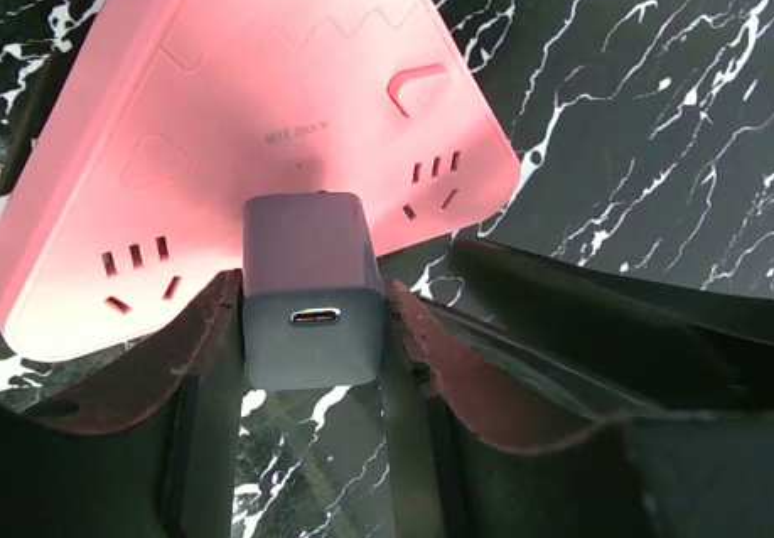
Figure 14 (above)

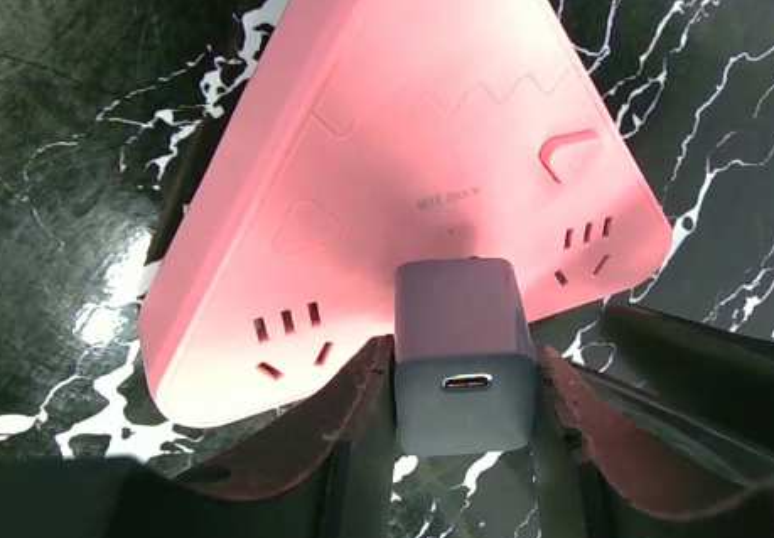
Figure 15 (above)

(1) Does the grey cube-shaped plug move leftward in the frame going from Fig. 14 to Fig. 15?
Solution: No
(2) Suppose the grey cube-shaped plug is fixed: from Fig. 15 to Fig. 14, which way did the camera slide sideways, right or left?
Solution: Right
